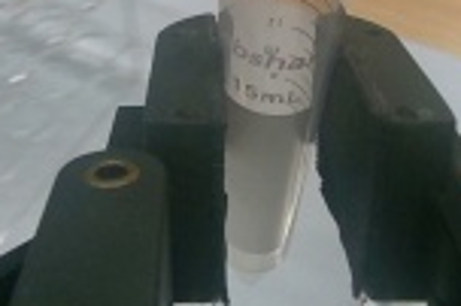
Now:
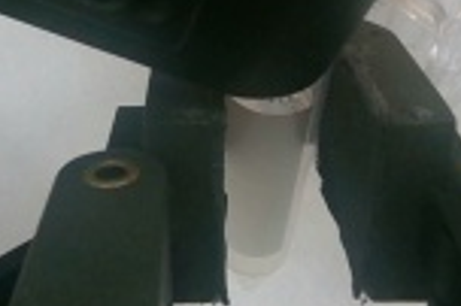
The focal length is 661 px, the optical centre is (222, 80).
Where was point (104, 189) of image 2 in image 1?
on the gripper
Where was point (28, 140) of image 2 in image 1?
out of view
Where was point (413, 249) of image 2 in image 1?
on the gripper
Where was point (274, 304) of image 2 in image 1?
out of view
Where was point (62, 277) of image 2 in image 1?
on the gripper
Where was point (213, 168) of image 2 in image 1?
on the gripper
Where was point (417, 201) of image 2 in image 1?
on the gripper
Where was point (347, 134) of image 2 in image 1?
on the gripper
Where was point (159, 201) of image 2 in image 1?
on the gripper
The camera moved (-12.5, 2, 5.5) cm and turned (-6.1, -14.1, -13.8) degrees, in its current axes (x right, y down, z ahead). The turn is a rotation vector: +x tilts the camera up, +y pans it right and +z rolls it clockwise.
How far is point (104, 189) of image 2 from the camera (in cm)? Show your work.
Same point in image 1: it moves with the camera, so can't triangulate
Depth by eye ≈ 7.6 cm
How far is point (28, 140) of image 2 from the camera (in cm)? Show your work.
Same point in image 1: out of view, so can't triangulate
Depth by eye ≈ 23.4 cm
